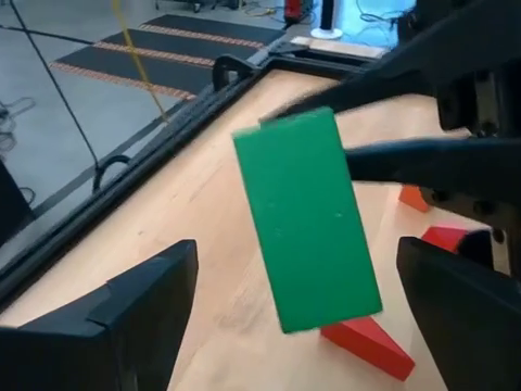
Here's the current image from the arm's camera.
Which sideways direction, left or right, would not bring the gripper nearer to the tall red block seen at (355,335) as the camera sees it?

left

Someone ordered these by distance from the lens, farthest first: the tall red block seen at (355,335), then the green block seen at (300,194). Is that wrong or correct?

correct

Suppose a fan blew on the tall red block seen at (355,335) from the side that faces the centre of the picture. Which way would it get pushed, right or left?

right

